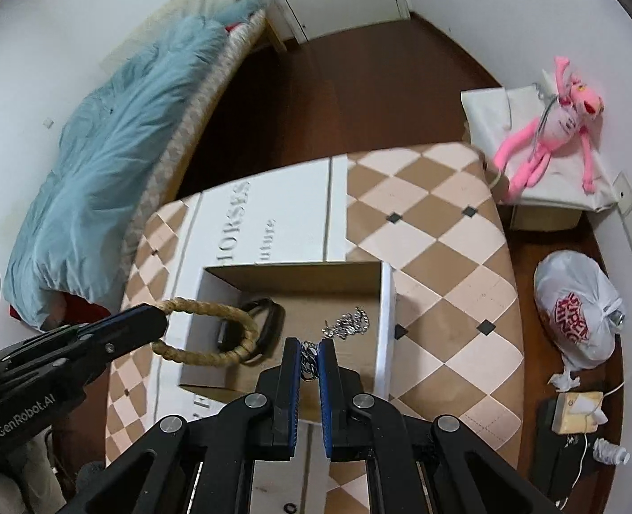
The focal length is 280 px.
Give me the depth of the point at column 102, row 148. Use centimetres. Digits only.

48.9

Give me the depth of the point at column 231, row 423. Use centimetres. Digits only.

6.3

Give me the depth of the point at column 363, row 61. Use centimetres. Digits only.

127.9

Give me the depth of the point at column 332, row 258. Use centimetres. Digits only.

28.9

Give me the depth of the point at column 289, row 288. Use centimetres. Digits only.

27.1

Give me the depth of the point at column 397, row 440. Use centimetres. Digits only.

5.8

